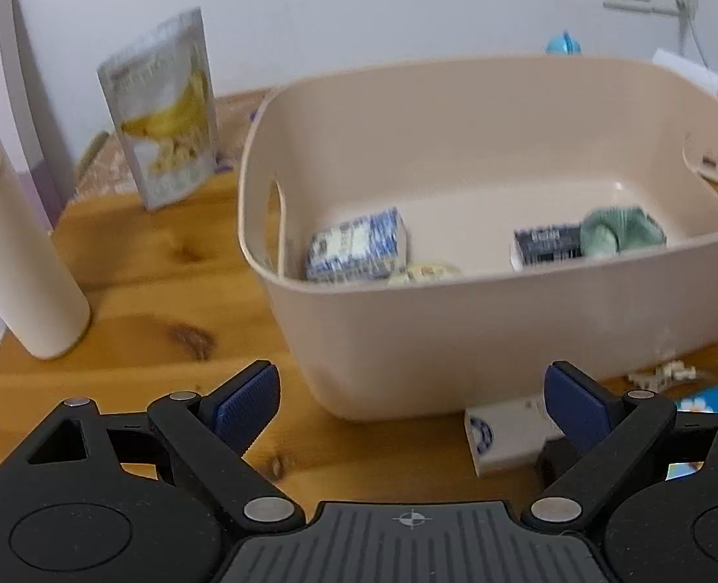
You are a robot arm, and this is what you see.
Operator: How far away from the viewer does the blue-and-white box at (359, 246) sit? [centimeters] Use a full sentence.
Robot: The picture puts the blue-and-white box at (359, 246) at a depth of 30.0 cm.
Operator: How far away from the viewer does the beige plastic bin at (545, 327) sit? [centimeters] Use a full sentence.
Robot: The picture puts the beige plastic bin at (545, 327) at a depth of 18.4 cm.
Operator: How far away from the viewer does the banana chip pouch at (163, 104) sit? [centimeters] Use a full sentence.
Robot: The picture puts the banana chip pouch at (163, 104) at a depth of 36.8 cm.
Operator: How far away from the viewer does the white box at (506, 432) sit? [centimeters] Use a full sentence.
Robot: The picture puts the white box at (506, 432) at a depth of 22.5 cm.
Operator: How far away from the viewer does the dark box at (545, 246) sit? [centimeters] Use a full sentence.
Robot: The picture puts the dark box at (545, 246) at a depth of 29.5 cm.
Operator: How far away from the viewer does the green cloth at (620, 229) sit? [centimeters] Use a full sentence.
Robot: The picture puts the green cloth at (620, 229) at a depth of 26.3 cm.
